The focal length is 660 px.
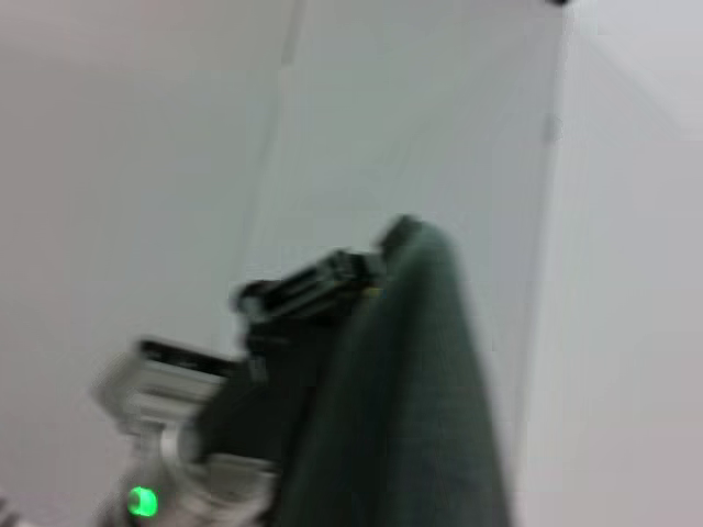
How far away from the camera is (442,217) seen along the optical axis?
828 millimetres

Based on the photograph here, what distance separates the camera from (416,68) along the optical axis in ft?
2.77

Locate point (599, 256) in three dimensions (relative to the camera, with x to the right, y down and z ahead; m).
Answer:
(0.272, -0.010, 0.759)

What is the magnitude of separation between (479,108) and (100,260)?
0.51 meters

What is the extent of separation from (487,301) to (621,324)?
17.9 cm

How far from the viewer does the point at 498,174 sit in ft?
2.86

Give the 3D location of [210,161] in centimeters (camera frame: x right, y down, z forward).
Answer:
(-16.2, -11.3, 72.7)

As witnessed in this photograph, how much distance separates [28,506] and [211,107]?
442mm

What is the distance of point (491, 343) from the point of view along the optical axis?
830mm

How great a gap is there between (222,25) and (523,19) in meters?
0.43

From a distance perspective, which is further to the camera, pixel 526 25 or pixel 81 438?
pixel 526 25

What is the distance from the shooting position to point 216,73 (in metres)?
0.74

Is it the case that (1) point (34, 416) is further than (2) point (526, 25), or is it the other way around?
(2) point (526, 25)

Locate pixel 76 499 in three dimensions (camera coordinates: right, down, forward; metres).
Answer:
(-0.273, 0.226, 0.649)

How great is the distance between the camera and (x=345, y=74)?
0.80 metres

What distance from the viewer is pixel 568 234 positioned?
32.67 inches

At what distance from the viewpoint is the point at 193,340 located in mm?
699

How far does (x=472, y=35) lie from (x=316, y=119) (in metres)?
0.27

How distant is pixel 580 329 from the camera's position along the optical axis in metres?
0.77

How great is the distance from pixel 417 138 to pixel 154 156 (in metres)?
0.32

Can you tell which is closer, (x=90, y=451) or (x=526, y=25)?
(x=90, y=451)
